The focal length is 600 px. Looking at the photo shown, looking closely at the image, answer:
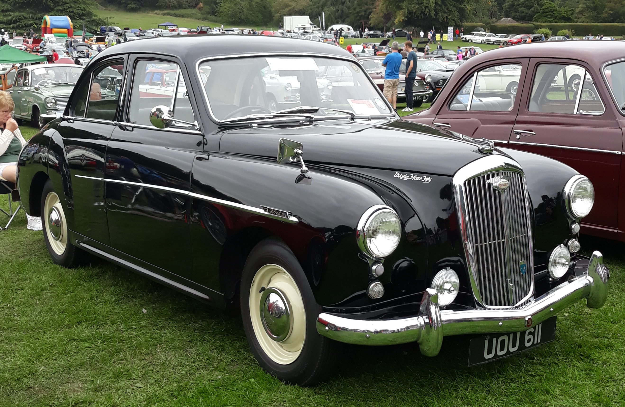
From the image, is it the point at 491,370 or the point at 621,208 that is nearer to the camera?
the point at 491,370

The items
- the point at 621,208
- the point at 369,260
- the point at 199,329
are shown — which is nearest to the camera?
the point at 369,260

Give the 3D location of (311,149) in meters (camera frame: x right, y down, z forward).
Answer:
(-0.01, -0.32, 3.54)

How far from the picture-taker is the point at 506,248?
317cm

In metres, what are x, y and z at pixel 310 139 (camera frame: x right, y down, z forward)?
(-0.01, -0.38, 3.61)

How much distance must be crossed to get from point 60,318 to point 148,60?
2.00m

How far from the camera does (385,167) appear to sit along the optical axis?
329cm

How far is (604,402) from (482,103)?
11.8 feet

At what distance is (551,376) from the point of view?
3.42 m

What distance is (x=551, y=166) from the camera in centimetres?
382

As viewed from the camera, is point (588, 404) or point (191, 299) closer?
point (588, 404)

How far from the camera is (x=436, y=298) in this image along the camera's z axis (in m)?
2.81

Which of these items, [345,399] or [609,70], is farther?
[609,70]

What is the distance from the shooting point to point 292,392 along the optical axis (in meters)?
3.22

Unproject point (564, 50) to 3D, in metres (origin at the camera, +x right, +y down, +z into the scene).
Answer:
(2.31, -1.40, 5.51)

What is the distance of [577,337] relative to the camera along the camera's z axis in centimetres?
390

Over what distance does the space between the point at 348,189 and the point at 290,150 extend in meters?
0.54

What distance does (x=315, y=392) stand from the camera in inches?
127

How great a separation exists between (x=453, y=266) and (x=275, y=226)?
931mm

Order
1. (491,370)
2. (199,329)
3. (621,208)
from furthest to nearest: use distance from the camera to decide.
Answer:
(621,208), (199,329), (491,370)

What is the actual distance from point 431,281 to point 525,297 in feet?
2.04

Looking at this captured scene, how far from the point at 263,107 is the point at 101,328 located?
192 cm

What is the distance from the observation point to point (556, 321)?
138 inches
